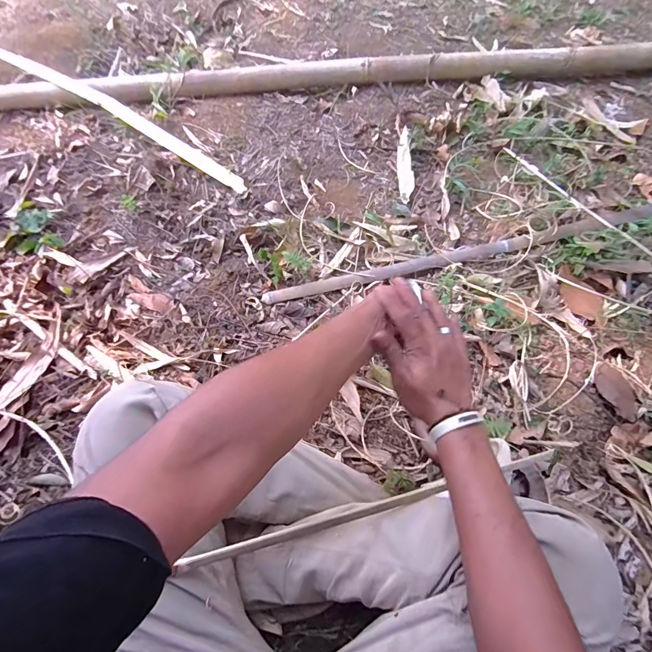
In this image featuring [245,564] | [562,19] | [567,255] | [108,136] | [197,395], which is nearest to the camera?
[197,395]

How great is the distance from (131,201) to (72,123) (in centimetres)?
43.8

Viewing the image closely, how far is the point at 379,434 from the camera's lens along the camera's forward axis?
26.06 inches

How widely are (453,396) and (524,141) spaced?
95.0cm

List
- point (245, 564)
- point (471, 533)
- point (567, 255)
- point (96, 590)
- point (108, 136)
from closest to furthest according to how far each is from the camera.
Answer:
1. point (96, 590)
2. point (471, 533)
3. point (245, 564)
4. point (567, 255)
5. point (108, 136)

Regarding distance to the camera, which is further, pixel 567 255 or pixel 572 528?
pixel 567 255

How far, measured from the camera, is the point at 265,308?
0.793 metres

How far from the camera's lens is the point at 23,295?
0.828 metres

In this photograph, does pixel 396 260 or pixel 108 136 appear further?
pixel 108 136

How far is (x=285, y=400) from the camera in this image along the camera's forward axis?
304 mm

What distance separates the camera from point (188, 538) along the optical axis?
0.239 m

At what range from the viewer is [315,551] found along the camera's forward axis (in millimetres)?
479

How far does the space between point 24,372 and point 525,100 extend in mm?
1381

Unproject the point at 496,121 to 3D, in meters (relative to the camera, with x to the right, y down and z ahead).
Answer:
(0.479, -0.573, 1.067)

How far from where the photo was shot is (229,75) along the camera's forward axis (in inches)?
44.46

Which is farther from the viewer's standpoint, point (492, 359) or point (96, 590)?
point (492, 359)

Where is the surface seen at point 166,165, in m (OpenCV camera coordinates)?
(-0.420, -0.423, 1.006)

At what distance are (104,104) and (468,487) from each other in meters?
1.360

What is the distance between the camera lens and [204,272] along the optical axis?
2.773 feet

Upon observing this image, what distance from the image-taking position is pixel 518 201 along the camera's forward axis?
2.953ft

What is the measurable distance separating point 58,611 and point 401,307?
1.189ft

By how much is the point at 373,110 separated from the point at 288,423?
1.090 metres

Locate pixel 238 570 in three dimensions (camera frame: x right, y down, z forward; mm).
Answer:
(-113, 316, 493)
